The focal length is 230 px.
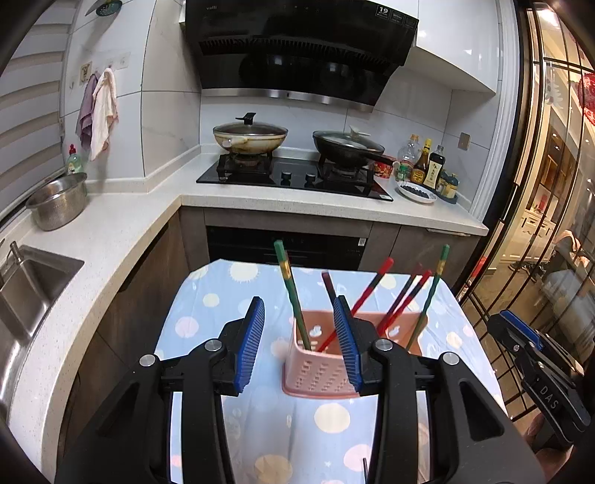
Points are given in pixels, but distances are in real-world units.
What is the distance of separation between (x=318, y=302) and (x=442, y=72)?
47.73 inches

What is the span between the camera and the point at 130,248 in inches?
16.62

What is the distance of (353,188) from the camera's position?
2.903ft

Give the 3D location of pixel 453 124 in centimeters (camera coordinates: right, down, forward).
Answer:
(94.1, -71.0, 100.9)

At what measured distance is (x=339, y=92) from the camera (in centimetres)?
94.3

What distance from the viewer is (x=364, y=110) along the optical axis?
3.357 feet

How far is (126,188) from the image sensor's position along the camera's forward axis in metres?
0.638

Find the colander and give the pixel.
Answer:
[60, 201]

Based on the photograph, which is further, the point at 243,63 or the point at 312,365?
the point at 243,63

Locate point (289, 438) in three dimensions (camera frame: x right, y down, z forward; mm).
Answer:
(-11, 274, 231)

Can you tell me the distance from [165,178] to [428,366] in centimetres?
96.1

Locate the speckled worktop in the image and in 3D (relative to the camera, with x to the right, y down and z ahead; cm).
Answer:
(112, 238), at (-46.9, -0.7, 43.7)

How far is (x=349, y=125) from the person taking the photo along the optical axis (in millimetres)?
1118

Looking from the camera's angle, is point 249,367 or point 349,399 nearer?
point 249,367

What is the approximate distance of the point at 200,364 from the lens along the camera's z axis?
0.216 ft

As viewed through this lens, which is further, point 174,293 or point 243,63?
point 243,63

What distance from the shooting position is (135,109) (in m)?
0.503

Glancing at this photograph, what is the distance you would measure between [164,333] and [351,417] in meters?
0.345

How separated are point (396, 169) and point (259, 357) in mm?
1207
